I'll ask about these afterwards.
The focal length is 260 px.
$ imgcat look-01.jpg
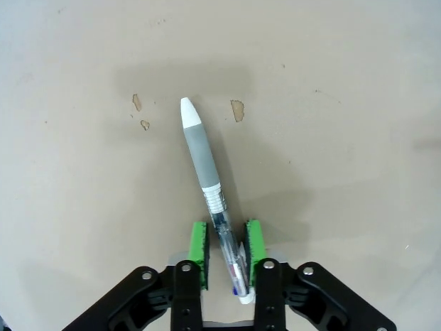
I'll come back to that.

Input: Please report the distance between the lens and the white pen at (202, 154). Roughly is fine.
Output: ~14 cm
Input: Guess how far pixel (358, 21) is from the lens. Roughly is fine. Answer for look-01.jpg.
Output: ~12 cm
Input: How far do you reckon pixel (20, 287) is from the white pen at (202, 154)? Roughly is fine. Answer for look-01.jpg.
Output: ~24 cm
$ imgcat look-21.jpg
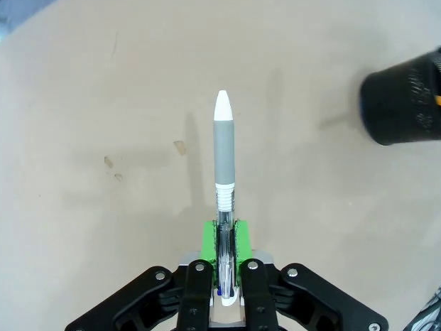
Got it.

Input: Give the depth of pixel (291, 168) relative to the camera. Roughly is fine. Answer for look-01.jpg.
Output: ~14 cm
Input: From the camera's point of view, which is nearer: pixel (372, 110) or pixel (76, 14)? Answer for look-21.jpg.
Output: Pixel (76, 14)
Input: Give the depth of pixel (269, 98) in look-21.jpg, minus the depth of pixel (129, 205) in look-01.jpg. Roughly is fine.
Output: 5 cm
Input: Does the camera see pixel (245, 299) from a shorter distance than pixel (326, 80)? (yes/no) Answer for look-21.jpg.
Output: Yes
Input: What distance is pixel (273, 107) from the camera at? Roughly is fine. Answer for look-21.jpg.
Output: ~21 cm
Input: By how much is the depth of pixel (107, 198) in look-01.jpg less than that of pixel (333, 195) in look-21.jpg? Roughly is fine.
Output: 7 cm
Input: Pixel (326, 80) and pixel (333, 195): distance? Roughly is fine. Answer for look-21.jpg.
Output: ~11 cm
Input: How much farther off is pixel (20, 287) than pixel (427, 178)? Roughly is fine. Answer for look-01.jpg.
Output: ~5 cm
